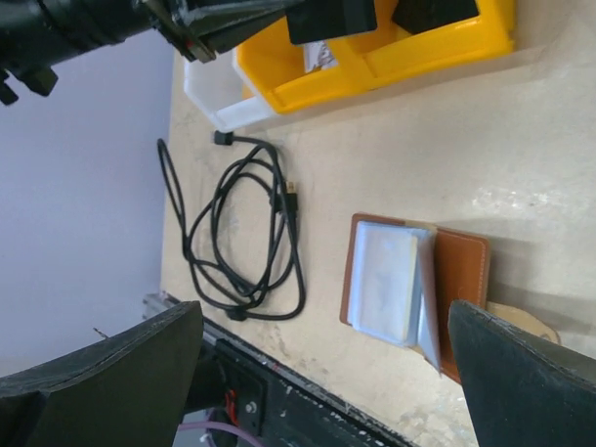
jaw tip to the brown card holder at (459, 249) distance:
17.4 centimeters.
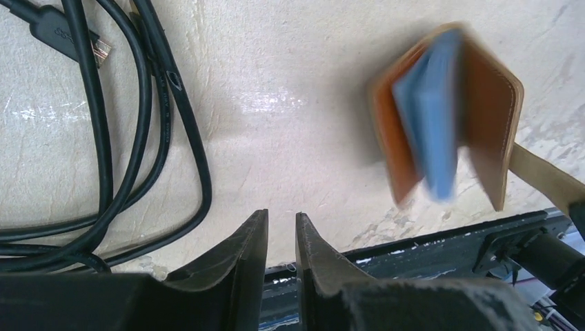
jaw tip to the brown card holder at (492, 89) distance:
12.5 centimeters.
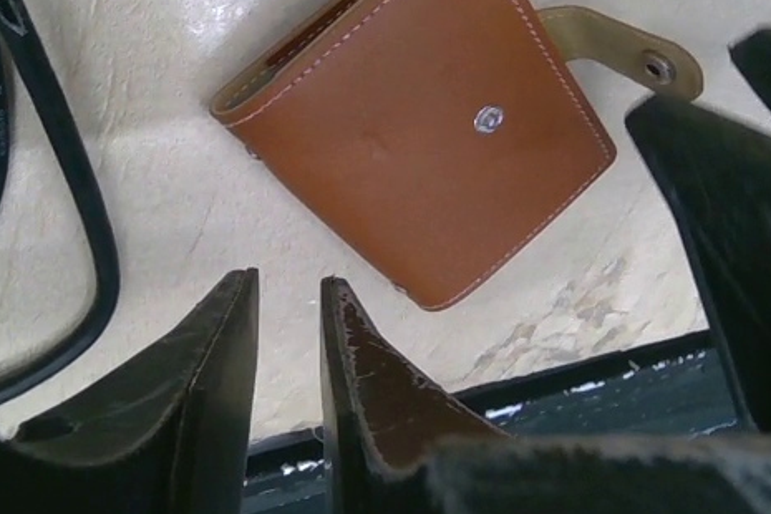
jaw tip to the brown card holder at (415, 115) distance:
5.9 centimeters.
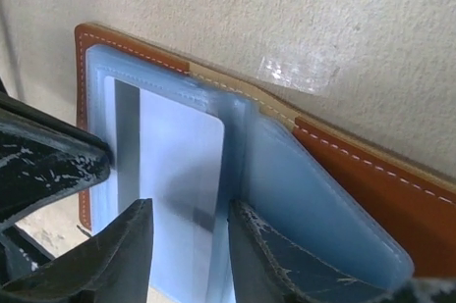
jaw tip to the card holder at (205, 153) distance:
2.4 centimeters.
